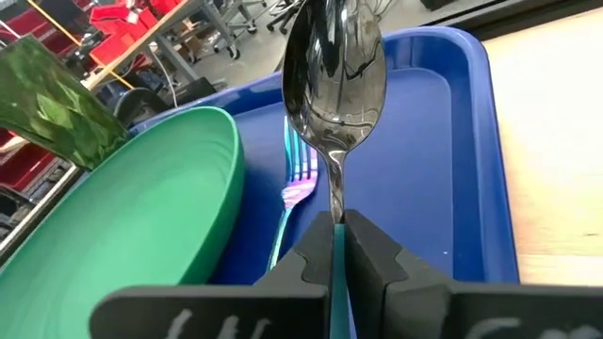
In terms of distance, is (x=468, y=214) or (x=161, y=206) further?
(x=161, y=206)

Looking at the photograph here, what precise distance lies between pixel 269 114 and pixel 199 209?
107 mm

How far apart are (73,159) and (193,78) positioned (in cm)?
284.7

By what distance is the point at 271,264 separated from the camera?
0.524 feet

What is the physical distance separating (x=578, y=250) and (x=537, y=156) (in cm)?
4.6

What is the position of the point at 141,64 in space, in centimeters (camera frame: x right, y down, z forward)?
(-172.8, -115.1, 327.7)

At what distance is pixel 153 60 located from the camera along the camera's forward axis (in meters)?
3.02

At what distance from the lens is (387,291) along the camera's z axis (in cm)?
5.6

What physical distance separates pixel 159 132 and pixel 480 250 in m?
0.28

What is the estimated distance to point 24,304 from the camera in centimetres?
23.3

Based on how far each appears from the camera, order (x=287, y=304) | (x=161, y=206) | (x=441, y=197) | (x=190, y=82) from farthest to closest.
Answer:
(x=190, y=82), (x=161, y=206), (x=441, y=197), (x=287, y=304)

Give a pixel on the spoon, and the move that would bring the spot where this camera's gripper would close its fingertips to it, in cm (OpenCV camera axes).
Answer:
(334,70), offset (0.2, -5.6, 0.3)

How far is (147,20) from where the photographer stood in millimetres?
2226

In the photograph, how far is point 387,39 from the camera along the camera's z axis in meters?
0.23

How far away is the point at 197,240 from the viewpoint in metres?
0.21

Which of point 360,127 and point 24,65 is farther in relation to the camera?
point 24,65

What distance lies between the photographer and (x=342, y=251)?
8.9 centimetres

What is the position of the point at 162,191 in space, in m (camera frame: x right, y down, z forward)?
(-0.125, 0.019, 0.274)
